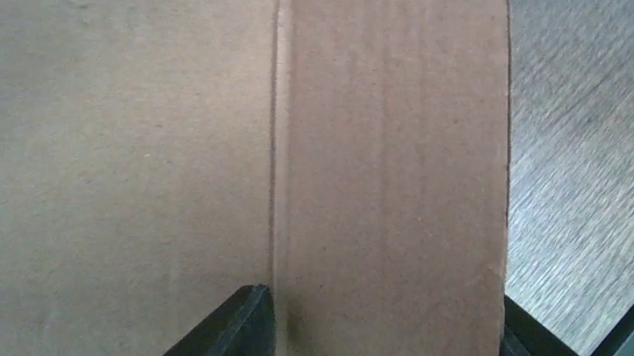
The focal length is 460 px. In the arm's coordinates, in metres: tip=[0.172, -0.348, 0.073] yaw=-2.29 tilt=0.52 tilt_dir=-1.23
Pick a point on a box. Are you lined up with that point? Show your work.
Box: at (233, 105)
Where the gripper would land: (316, 248)
Gap right in the image ≈ -0.028 m
Gap up in the image ≈ 0.049 m
Image right, in the arm's axes = (cos(yaw), sin(yaw)) = (cos(-2.29), sin(-2.29)) = (-0.659, -0.752)
Image up, in the arm's axes = (-sin(yaw), cos(yaw)) = (0.752, -0.659)
Move = gap right · image right + gap up · image up = -0.028 · (-0.659, -0.752) + 0.049 · (0.752, -0.659) = (0.055, -0.011) m
New position = tip + move = (0.172, -0.348) + (0.055, -0.011) = (0.227, -0.359) m
Length of the move = √(0.055² + (-0.011)²) = 0.056 m
Lined up (within 0.02 m)? 0.056 ≥ 0.02, so no
